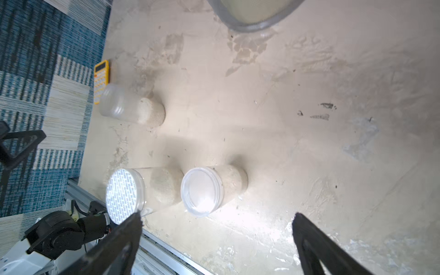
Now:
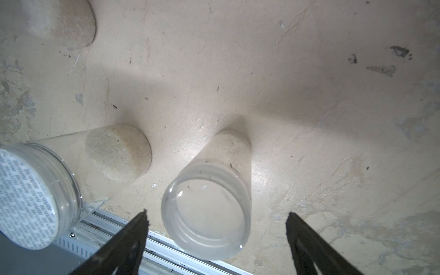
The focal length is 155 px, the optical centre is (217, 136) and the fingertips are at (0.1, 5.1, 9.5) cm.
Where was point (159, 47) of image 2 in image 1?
[193, 121]
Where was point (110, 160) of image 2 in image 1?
[161, 187]
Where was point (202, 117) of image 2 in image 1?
[216, 158]
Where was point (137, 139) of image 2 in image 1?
[178, 174]
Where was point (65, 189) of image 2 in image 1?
[141, 194]
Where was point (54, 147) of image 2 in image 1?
[140, 172]
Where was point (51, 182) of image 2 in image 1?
[138, 187]
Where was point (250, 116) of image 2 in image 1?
[245, 154]
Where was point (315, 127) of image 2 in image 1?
[287, 158]
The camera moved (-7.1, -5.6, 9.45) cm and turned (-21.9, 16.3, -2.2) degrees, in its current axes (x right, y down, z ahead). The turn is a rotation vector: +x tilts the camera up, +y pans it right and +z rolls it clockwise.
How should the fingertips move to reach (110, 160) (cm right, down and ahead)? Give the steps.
In image 1: (161, 187)
Lens distortion: small, but non-square pixels can throw off triangulation
Estimated depth ≈ 17.1 cm
Right of the camera = (x - centre x) * depth / focal length = (110 - 217) * 17.1 / 155 = -11.8 cm
Down from the camera = (y - centre y) * depth / focal length = (160 - 136) * 17.1 / 155 = 2.6 cm
Offset = (right, down, depth) - fingertips = (-11.8, 2.6, 17.1) - (0.1, 5.1, 9.5) = (-11.9, -2.5, 7.6) cm
Between the fingers? no
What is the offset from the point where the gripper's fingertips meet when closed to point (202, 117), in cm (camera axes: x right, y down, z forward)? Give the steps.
In image 1: (216, 158)
Lens distortion: small
With the camera's turn undone = (216, 158) rotated by (21.9, -16.3, 2.2) degrees = (170, 96)
Parallax in x = 170 - 202 = -32 px
Pixels from centre = 170 - 217 = -47 px
Depth = (focal length * move right - pixels from centre * move ahead) / parallax = (155 * (-7.1) - (-47) * 9.45) / (-32) = (-1100.5 - (-444.15)) / (-32) = -656.35 / (-32) = 20.5 cm
Right of the camera ≈ -2.0 cm
Down from the camera ≈ -2.3 cm
Offset = (right, down, depth) - fingertips = (-2.0, -2.3, 20.5) - (0.1, 5.1, 9.5) = (-2.1, -7.4, 11.0) cm
Between the fingers? no
